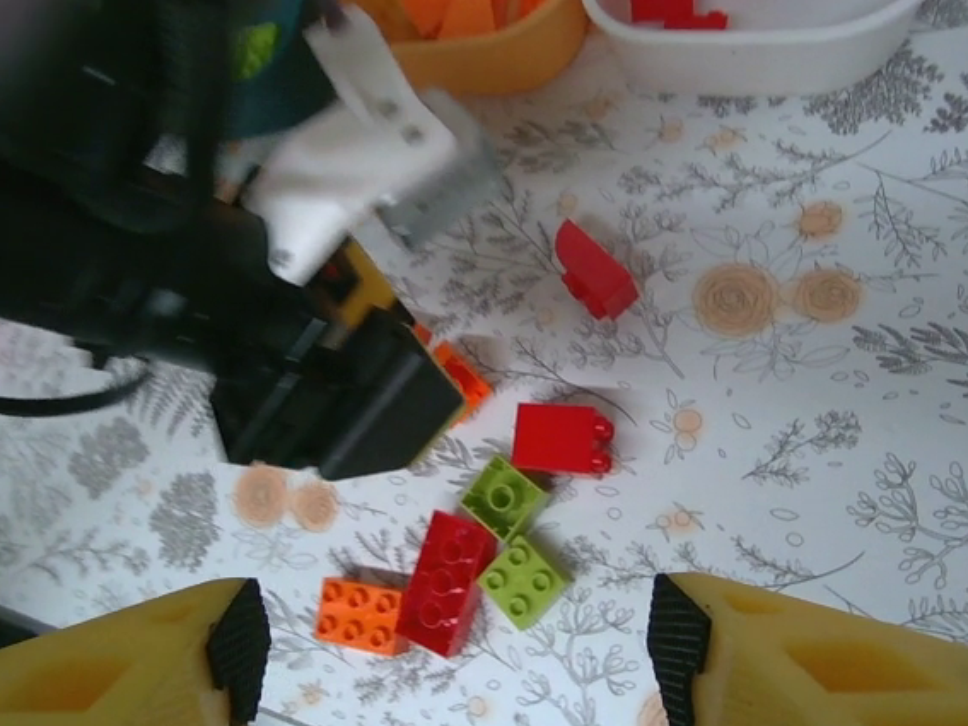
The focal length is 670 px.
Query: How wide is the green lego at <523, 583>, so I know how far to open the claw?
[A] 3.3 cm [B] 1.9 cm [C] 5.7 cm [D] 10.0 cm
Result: A
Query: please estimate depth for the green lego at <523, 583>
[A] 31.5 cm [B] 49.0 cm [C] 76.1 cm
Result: A
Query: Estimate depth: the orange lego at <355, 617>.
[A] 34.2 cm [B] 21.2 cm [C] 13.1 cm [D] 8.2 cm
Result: A
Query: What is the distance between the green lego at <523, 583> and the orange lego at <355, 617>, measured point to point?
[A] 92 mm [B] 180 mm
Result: A
